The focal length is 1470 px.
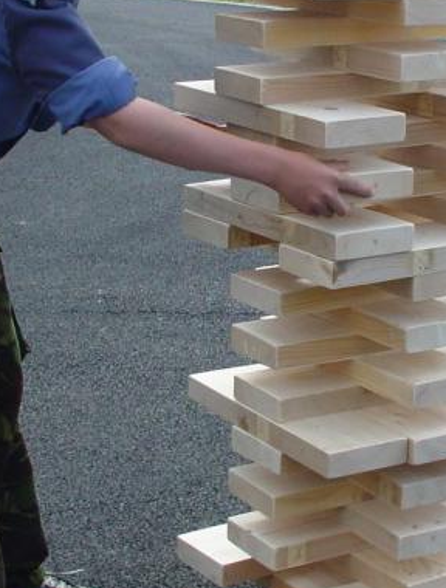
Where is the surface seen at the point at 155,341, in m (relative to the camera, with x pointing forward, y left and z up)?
(5.99, 0.27, -0.19)

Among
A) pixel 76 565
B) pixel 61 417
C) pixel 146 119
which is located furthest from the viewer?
pixel 61 417

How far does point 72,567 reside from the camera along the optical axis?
417cm

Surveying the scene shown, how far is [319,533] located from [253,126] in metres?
1.01

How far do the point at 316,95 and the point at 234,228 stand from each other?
38cm

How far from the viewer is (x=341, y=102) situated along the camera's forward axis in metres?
3.27

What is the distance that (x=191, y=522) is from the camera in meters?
4.41

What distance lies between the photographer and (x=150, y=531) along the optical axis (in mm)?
4357

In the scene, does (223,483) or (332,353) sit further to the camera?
(223,483)

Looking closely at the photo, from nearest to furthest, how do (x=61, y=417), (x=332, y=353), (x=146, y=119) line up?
(x=146, y=119) < (x=332, y=353) < (x=61, y=417)

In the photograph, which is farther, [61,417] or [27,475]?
[61,417]

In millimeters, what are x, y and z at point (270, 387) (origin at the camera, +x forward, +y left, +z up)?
(3478, -110, -219)

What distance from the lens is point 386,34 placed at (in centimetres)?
330

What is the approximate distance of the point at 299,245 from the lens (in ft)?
10.5

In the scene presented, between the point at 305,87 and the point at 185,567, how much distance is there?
1.54 metres

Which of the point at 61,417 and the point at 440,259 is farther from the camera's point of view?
the point at 61,417

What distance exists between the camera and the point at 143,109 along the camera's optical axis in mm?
2935

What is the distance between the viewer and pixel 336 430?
3.40 metres

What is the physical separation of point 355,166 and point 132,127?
534mm

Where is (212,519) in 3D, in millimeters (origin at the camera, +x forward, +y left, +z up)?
(4416, 31, -667)

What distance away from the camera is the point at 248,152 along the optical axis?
3.03m

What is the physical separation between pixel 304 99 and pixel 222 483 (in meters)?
1.75

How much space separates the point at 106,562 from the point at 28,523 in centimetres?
50
